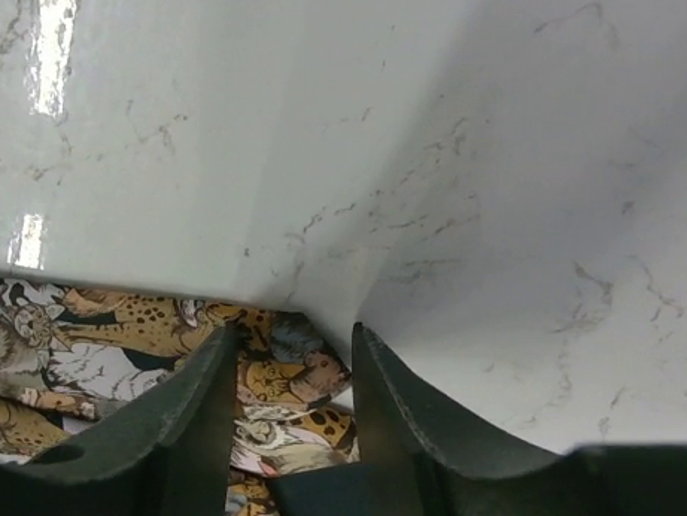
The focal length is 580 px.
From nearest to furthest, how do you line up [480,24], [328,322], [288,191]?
[480,24] → [288,191] → [328,322]

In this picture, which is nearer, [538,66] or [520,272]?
[538,66]

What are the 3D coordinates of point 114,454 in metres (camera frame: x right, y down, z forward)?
(-0.029, 0.025, 0.072)

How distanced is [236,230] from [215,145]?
0.071 feet

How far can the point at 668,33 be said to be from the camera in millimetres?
105

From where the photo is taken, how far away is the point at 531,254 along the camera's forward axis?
0.13 meters

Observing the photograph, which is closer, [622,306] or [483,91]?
[483,91]

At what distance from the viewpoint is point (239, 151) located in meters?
0.12

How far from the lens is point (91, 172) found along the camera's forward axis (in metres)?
0.13

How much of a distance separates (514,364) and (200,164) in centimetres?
9.3

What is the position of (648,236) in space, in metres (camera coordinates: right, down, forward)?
(0.065, -0.005, 0.128)

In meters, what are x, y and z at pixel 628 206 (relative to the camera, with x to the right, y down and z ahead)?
(0.059, -0.011, 0.125)

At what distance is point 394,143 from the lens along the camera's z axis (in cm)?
12.1

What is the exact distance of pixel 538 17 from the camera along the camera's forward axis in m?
0.10

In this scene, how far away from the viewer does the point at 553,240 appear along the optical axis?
5.15 inches

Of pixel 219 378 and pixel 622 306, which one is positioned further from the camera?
pixel 622 306

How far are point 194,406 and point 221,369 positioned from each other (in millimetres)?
24

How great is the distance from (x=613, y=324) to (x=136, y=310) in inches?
4.71

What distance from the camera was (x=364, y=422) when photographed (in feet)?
0.40

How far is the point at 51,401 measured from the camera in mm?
172

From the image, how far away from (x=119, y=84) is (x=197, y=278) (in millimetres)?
51

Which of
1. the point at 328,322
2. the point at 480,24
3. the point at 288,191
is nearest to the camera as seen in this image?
the point at 480,24
